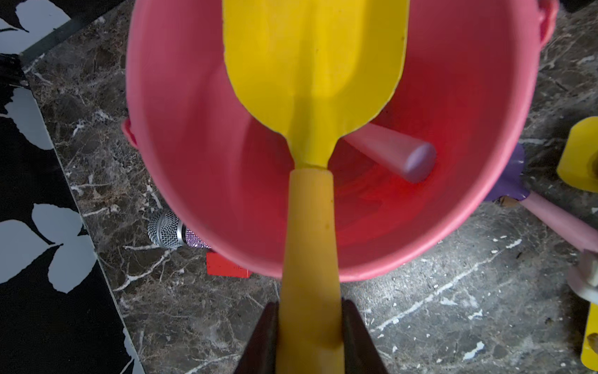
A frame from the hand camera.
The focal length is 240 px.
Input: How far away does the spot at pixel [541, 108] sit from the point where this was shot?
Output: Roughly 250 millimetres.
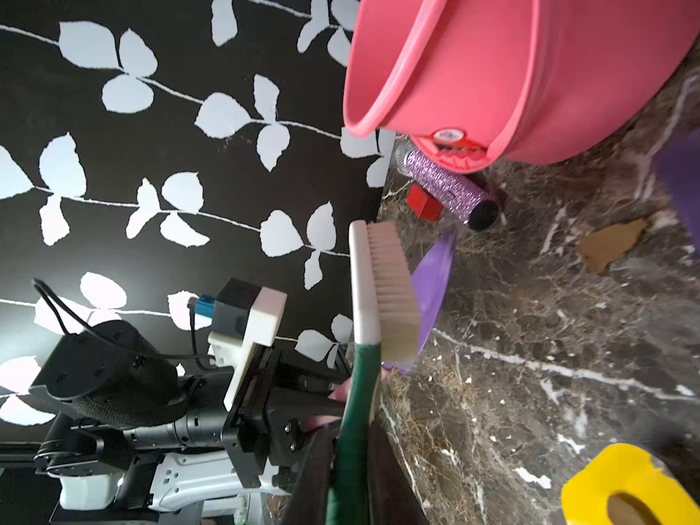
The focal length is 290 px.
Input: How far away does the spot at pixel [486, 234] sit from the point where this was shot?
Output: Roughly 325 millimetres.
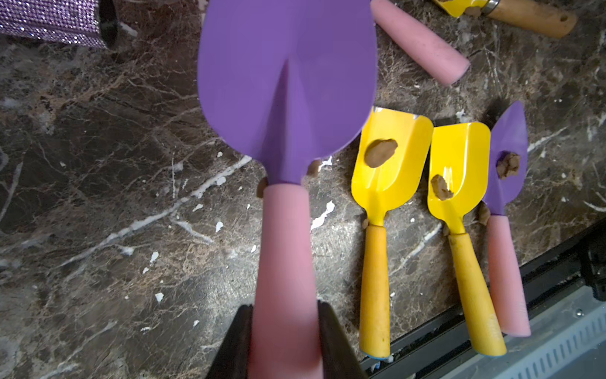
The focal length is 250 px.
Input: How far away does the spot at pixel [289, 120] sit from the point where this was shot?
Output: Roughly 94 millimetres.
